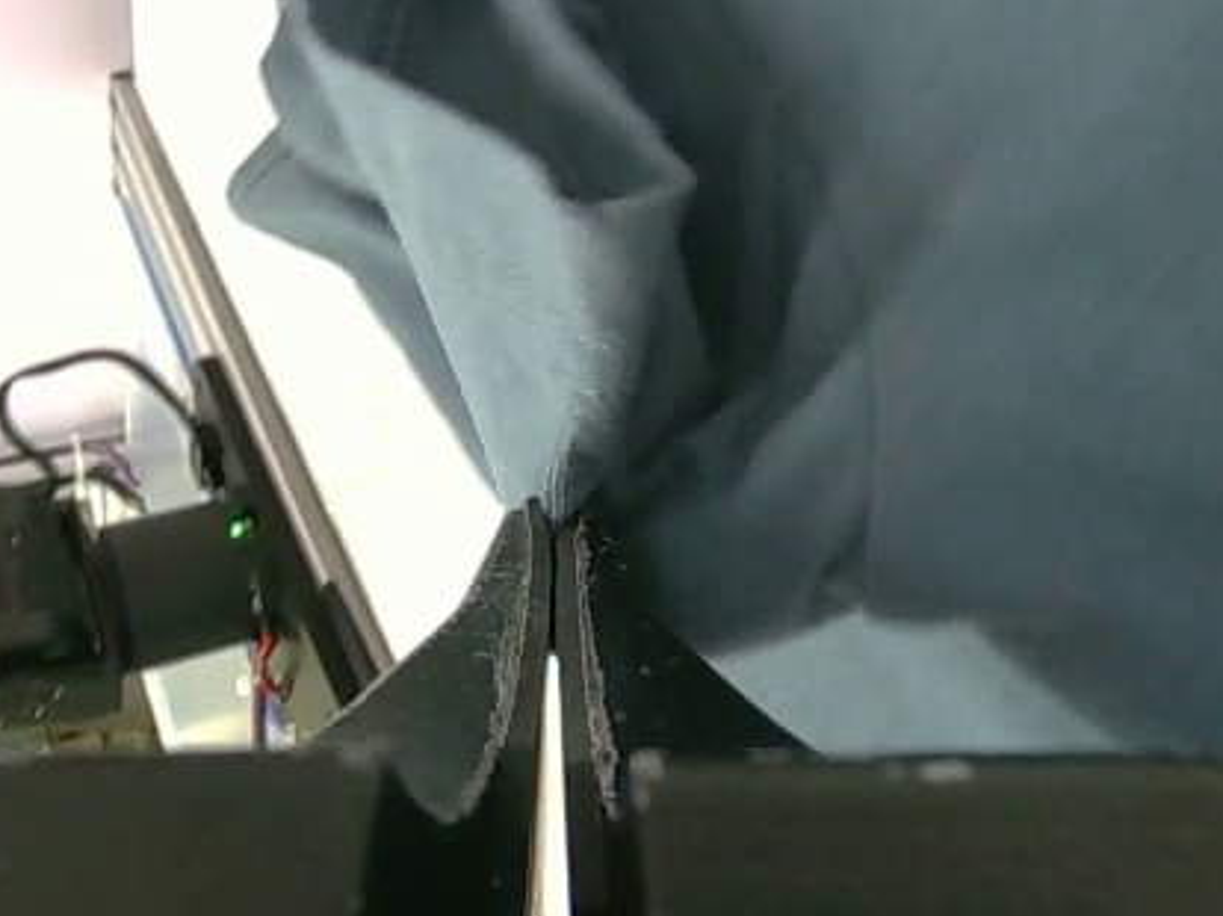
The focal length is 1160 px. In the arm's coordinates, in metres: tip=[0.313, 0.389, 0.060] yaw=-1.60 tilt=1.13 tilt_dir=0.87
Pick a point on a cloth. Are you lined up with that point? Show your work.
Cloth: pixel (905, 122)
Going straight down, the gripper lands at: (697, 502)
Gap right in the picture: about 0.016 m
Gap up in the picture: about 0.051 m
Picture right, in the arm's axes = (cos(yaw), sin(yaw)) = (cos(-1.60), sin(-1.60)) = (-0.029, -1.000)
Picture up, in the arm's axes = (-sin(yaw), cos(yaw)) = (1.000, -0.029)
Move = gap right * picture right + gap up * picture up = 0.016 * (-0.029, -1.000) + 0.051 * (1.000, -0.029) = (0.051, -0.017) m
Target = tip + move = (0.313, 0.389) + (0.051, -0.017) = (0.364, 0.372) m
Length of the move = sqrt(0.051^2 + (-0.017)^2) = 0.054 m
Lined up (within 0.02 m)? 0.054 >= 0.02, so no
